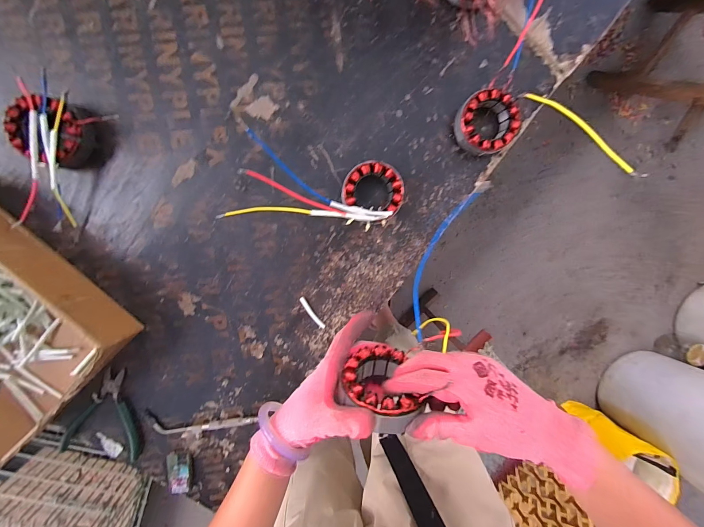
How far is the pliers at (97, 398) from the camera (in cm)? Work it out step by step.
Edges: (125, 368), (61, 451)
Actual size across the view: about 16.2 cm
Apparent size = sqrt((125 - 61)^2 + (451 - 368)^2) = 105 px
Focal length: about 300 px
Distance = focal length * actual size / apparent size = 300 * 16.2 / 105 = 46.3 cm
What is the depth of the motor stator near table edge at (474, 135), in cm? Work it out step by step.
Edges: (453, 121), (522, 121)
Actual size across the view: about 10.2 cm
Apparent size = 522 - 453 = 69 px
Distance = focal length * actual size / apparent size = 300 * 10.2 / 69 = 44.3 cm
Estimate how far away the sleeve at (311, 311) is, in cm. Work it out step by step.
Edges: (300, 297), (323, 329)
Actual size across the view: about 6.3 cm
Apparent size = sqrt((323 - 300)^2 + (329 - 297)^2) = 39 px
Distance = focal length * actual size / apparent size = 300 * 6.3 / 39 = 48.5 cm
